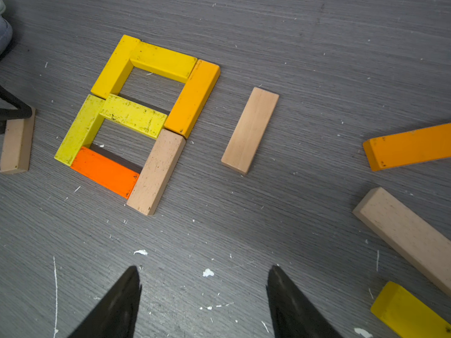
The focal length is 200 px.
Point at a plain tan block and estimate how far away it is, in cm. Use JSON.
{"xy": [17, 143], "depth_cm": 27.8}
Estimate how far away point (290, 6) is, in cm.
26.5
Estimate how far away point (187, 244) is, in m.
0.213
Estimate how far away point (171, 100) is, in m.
0.263
